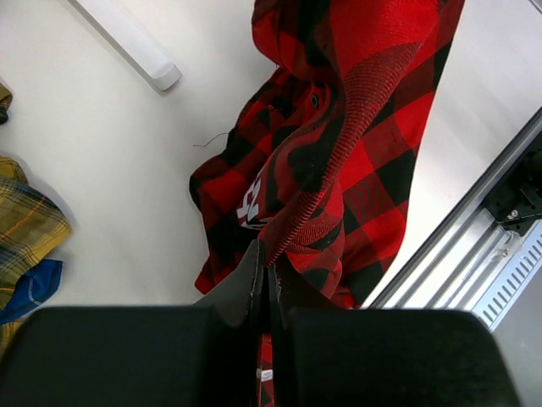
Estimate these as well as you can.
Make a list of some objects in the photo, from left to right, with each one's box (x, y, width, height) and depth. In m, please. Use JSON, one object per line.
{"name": "blue cloth", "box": [0, 259, 63, 66], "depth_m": 0.289}
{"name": "yellow plaid shirt", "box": [0, 156, 71, 198], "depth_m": 0.302}
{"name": "white plastic bar", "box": [75, 0, 106, 91], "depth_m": 0.362}

